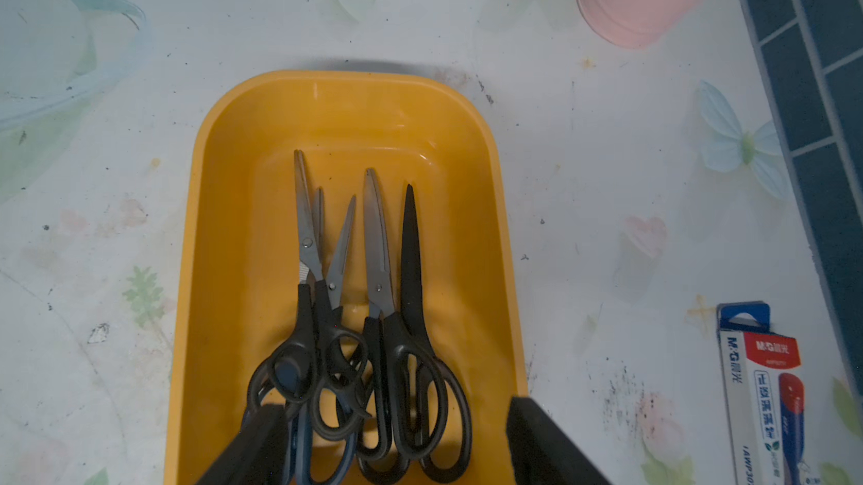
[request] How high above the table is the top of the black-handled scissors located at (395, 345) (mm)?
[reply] 30
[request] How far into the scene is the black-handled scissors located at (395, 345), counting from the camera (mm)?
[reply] 210
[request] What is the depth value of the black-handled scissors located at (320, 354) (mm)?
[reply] 202
